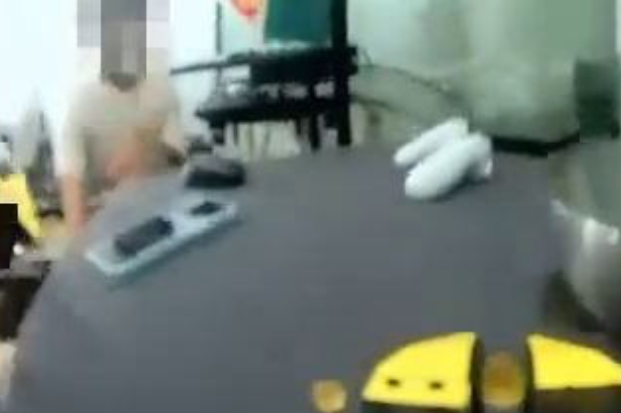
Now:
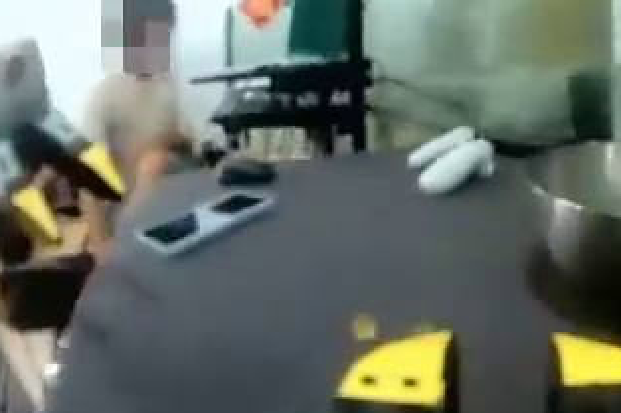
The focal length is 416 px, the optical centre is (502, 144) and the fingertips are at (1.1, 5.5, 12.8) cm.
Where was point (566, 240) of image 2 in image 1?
[599, 272]
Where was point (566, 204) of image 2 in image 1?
[597, 228]
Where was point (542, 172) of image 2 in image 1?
[565, 186]
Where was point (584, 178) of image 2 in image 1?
[615, 191]
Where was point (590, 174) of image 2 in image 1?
out of view
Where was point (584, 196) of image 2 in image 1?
[616, 215]
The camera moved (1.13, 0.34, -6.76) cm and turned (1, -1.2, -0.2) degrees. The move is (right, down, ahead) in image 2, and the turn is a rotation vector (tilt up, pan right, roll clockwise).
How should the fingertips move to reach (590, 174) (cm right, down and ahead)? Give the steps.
Same point in image 1: out of view, so can't triangulate
Estimated depth: about 34.0 cm
Right of the camera = (x - centre x) * depth / focal length = (590 - 502) * 34.0 / 416 = 7.2 cm
Down from the camera = (y - centre y) * depth / focal length = (174 - 144) * 34.0 / 416 = 2.5 cm
From the fingertips = (right, down, depth) - fingertips = (7.2, 2.5, 34.0) - (1.1, 5.5, 12.8) = (6.1, -3.0, 21.2) cm
Between the fingers? no
